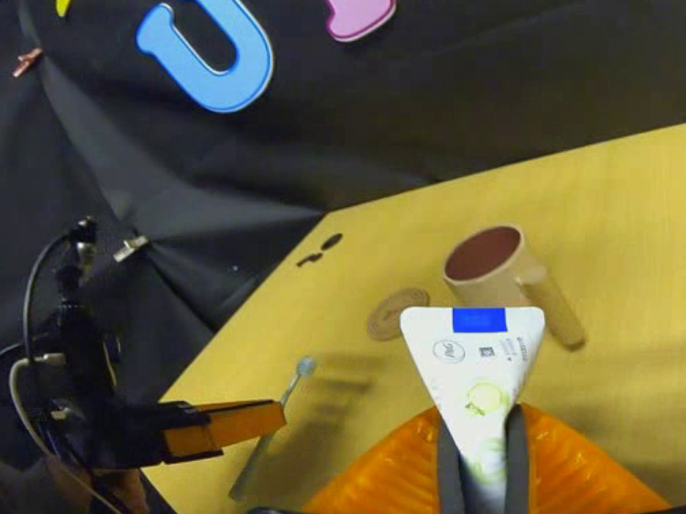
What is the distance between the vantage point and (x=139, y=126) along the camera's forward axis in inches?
38.11

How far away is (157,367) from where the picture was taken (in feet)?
3.713

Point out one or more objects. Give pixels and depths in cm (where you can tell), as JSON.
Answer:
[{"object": "cup", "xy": [503, 266]}, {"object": "toothpaste tube", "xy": [476, 366], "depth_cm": 12.7}]

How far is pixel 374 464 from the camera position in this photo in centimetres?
10.7

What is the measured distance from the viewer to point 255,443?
1.497ft

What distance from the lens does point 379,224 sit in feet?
2.585

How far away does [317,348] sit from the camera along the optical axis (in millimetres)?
564

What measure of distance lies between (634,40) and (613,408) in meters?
0.458

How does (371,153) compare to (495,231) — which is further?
(371,153)

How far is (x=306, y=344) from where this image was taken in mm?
590

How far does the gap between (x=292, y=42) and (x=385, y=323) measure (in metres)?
0.476

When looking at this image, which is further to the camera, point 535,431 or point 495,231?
point 495,231

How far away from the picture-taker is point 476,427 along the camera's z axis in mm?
115

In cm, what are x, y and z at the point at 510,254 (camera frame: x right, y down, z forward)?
(14.0, -0.1, 35.2)

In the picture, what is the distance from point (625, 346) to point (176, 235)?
3.602ft

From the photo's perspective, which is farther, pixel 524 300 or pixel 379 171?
pixel 379 171

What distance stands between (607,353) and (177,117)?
920 mm

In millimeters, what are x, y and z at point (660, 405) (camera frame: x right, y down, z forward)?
(193, 118, 215)
